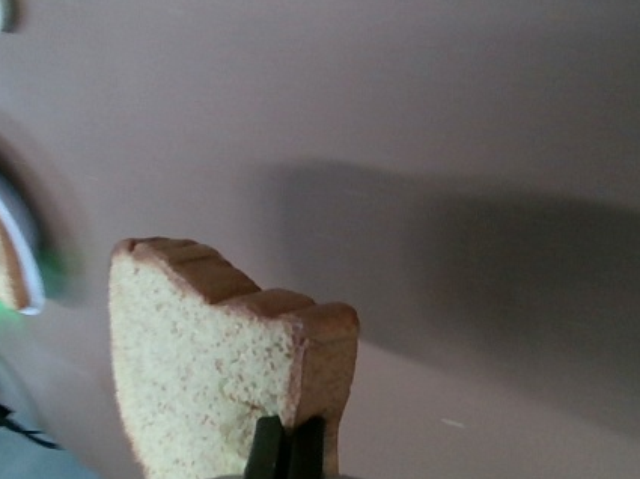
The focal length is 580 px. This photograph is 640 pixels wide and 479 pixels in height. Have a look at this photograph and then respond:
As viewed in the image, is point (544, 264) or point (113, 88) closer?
point (544, 264)

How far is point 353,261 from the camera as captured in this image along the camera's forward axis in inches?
12.60

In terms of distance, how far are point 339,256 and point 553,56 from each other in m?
0.159

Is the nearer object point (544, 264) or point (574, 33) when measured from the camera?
point (574, 33)

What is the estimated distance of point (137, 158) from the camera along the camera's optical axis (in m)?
0.404

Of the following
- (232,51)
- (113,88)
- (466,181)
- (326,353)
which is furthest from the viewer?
(113,88)

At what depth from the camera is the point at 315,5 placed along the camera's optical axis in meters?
0.254

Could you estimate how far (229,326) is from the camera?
16.7cm

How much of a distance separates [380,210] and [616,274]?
111 millimetres

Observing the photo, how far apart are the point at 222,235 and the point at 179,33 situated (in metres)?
0.130

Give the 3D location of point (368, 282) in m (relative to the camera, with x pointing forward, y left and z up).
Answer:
(0.321, -0.027, -0.024)

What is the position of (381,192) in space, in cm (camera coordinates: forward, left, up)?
(28.3, -3.0, 2.3)

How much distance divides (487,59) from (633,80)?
52mm

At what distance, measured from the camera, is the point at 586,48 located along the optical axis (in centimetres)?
19.6

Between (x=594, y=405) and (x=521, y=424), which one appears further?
(x=521, y=424)

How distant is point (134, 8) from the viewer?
0.328 meters

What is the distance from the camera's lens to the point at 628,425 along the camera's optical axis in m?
0.261

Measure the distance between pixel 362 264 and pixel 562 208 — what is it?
0.117 meters

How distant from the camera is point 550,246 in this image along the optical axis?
0.792ft

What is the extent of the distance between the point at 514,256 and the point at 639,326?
57 millimetres

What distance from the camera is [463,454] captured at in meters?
0.344

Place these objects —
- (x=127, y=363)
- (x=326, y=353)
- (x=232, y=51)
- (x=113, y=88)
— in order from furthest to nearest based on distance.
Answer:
1. (x=113, y=88)
2. (x=232, y=51)
3. (x=127, y=363)
4. (x=326, y=353)

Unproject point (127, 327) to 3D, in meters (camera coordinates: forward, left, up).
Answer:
(0.221, 0.073, -0.033)
